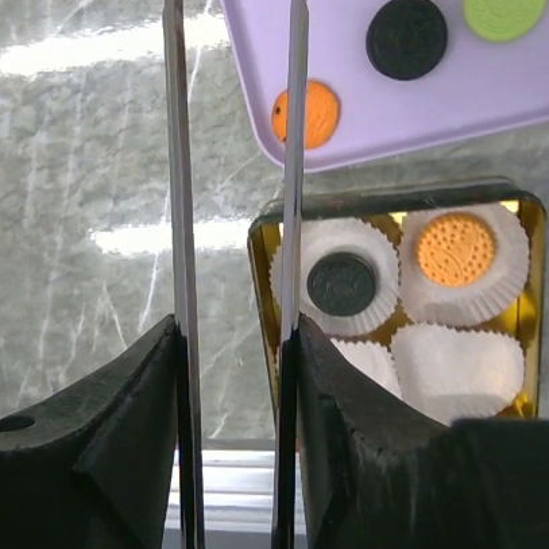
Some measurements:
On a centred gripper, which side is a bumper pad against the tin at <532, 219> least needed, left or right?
left
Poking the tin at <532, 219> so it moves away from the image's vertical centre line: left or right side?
left
